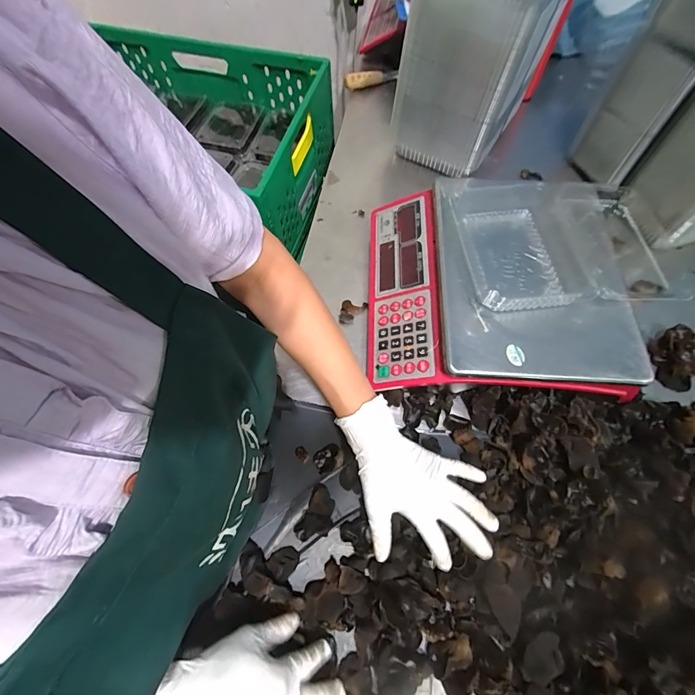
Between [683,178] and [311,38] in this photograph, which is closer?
[683,178]

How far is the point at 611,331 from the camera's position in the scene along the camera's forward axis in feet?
1.32

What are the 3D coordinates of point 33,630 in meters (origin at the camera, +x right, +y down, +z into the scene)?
(-0.142, 0.129, 0.163)

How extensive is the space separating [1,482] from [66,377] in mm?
48

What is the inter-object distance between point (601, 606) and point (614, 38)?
3.613 ft

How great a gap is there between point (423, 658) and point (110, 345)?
1.340ft

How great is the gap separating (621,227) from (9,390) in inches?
29.49

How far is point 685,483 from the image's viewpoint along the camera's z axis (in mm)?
379

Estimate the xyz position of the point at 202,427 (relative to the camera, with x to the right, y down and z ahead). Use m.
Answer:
(-0.088, 0.049, 0.219)

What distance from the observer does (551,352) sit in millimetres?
399

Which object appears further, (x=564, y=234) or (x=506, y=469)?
(x=564, y=234)

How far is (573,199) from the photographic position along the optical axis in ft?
1.59

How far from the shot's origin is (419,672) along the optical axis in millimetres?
347

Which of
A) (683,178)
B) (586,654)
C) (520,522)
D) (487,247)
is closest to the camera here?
(586,654)

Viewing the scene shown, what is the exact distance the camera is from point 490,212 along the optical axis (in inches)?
18.90

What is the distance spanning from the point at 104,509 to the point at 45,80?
0.648ft

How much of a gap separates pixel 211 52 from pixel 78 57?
77.5cm

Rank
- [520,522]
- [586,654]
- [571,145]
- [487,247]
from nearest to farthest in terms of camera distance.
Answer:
[586,654]
[520,522]
[487,247]
[571,145]

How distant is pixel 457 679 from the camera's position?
0.35 m

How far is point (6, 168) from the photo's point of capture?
0.481 ft

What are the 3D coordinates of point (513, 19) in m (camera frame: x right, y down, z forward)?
(0.208, -0.412, 0.452)

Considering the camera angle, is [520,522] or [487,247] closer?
[520,522]

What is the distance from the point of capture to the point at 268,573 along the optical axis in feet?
1.21
